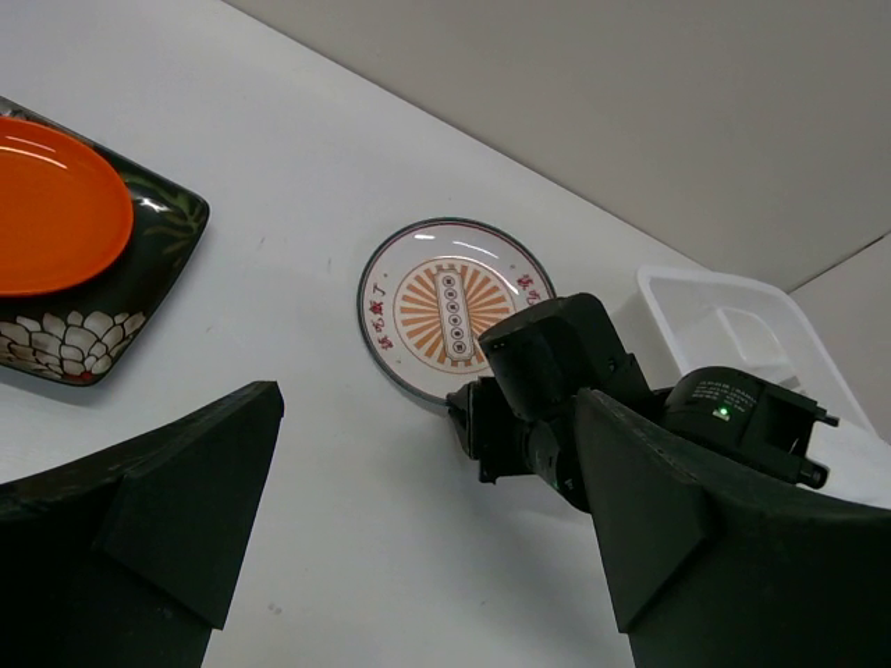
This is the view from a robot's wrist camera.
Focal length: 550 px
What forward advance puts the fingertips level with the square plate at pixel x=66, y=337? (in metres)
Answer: 0.146
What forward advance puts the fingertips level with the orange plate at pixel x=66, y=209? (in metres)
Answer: 0.240
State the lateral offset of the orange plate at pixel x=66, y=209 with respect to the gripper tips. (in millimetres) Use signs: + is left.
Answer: 274
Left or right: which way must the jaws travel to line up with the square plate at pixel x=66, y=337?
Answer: left
